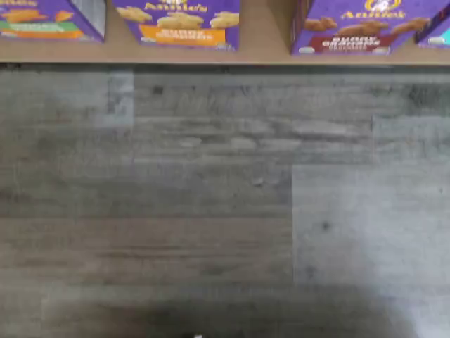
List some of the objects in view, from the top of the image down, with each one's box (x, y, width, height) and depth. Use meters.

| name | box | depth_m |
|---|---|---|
| purple cracker box | [114, 0, 126, 51] | 0.495 |
| purple cracker box | [0, 0, 106, 42] | 0.508 |
| purple cracker box | [292, 0, 156, 55] | 0.484 |

